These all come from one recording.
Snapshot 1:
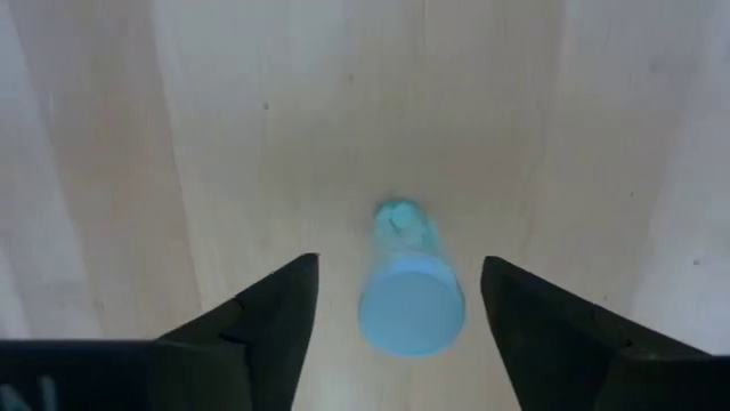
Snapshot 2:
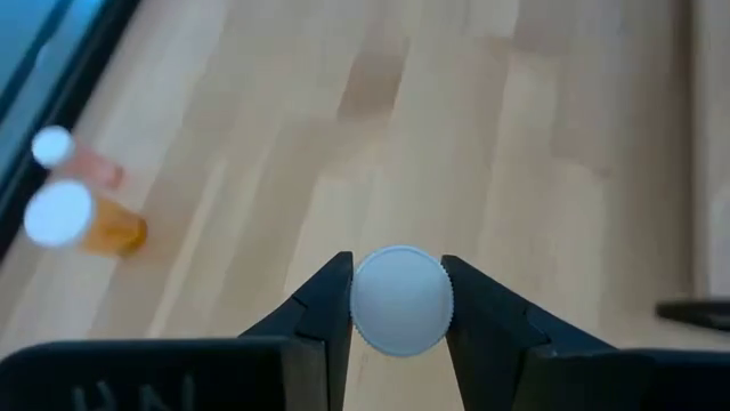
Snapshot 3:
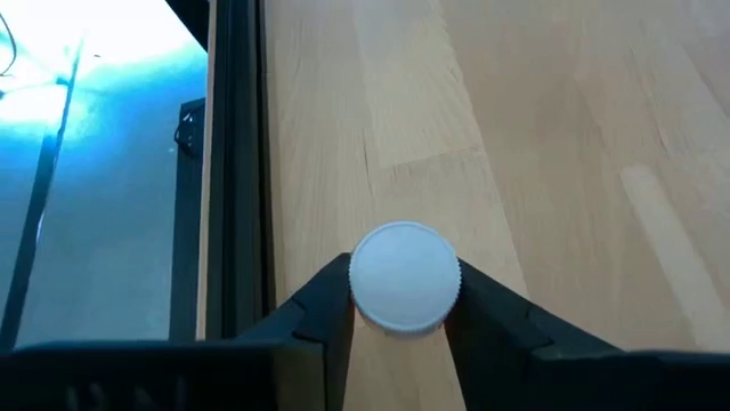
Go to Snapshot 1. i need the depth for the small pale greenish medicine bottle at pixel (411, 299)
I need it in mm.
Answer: About 88 mm.
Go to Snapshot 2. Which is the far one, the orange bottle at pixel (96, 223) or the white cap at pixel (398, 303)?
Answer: The orange bottle.
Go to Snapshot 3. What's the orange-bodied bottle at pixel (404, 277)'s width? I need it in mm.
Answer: About 26 mm.
